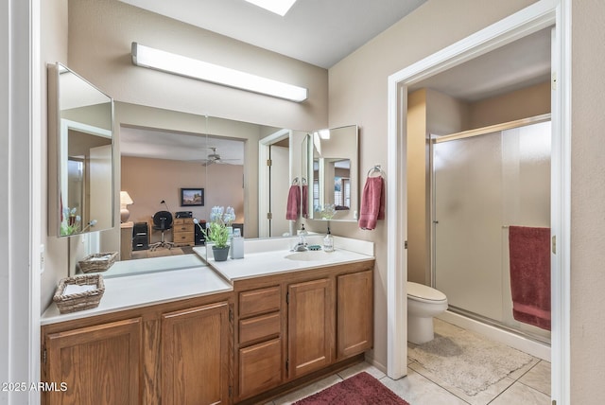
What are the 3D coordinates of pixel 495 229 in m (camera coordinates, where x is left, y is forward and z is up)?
(-1.89, 2.49, -0.26)

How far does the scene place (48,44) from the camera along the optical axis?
116 centimetres

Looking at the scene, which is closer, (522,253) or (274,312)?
(274,312)

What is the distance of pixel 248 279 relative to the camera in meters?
1.48

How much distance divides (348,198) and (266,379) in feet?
4.82

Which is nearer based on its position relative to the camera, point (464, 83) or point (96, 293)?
point (96, 293)

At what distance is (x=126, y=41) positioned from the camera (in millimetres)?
1638

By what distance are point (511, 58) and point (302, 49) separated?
179 cm

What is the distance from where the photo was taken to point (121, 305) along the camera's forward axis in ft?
3.85

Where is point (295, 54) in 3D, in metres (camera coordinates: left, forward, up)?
(0.06, 2.21, 1.29)

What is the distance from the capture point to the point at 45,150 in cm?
115

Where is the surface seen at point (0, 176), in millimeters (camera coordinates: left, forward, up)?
(959, 807, 83)

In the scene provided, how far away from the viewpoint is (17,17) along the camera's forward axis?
0.82m

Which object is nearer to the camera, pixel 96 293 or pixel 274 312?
pixel 96 293

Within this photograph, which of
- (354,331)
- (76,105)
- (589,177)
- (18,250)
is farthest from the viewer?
(354,331)

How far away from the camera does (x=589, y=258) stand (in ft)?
3.33

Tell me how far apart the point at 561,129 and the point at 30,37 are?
6.76ft

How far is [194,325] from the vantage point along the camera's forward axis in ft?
4.29

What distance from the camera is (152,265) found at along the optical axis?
1741 millimetres

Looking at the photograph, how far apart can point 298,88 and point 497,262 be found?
2503 millimetres

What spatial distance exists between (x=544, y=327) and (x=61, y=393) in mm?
3031

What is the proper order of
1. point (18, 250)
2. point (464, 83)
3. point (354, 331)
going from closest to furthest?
point (18, 250) < point (354, 331) < point (464, 83)

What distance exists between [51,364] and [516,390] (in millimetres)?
2613
